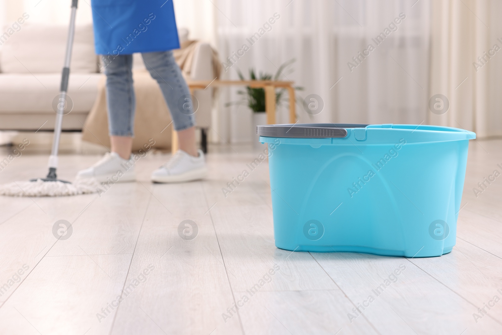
the plant pot vs the beige throw blanket, which is further away
Tell me briefly.
Answer:
Looks like the plant pot.
How long is the plant pot from one end to the other in metres? Tell me briefly.
Answer:
Roughly 0.20 metres at its longest.
